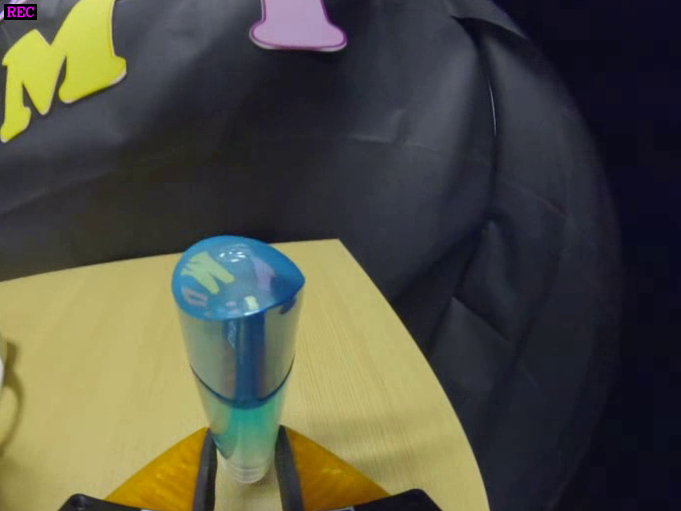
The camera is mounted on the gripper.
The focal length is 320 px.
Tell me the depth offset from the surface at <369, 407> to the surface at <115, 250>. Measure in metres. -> 0.281 meters
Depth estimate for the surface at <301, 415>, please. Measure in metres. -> 0.287 meters
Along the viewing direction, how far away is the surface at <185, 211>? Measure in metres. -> 0.595 meters
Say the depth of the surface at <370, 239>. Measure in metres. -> 0.748 meters
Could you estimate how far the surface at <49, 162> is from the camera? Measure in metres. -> 0.439 meters
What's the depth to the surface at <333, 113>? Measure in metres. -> 0.588 meters
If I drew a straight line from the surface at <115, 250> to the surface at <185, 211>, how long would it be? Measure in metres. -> 0.195 meters
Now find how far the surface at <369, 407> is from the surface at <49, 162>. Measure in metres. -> 0.749 meters
